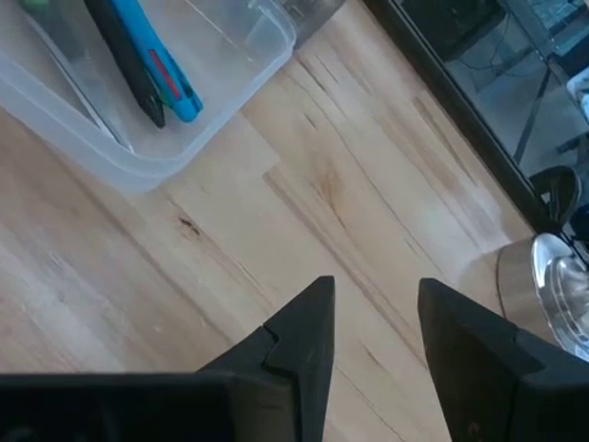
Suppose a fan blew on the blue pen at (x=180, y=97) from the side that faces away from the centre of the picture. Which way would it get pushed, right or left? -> Right.
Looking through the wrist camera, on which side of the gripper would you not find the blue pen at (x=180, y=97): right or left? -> Right.
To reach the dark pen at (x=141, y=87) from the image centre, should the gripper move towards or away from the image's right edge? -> Away from.
